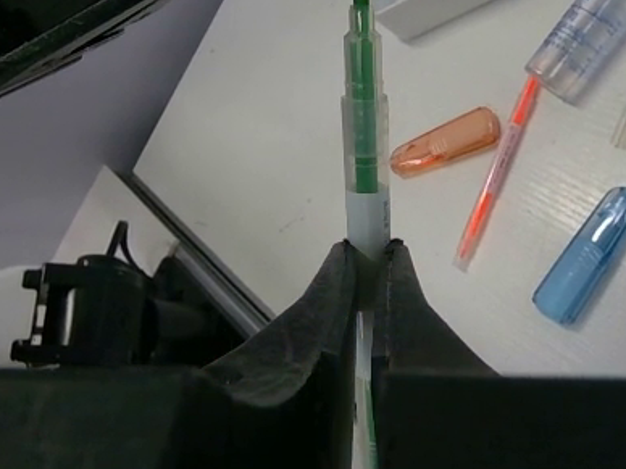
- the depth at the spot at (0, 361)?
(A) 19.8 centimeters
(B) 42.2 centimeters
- (B)
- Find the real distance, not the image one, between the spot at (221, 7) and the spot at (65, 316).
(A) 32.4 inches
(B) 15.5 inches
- (B)
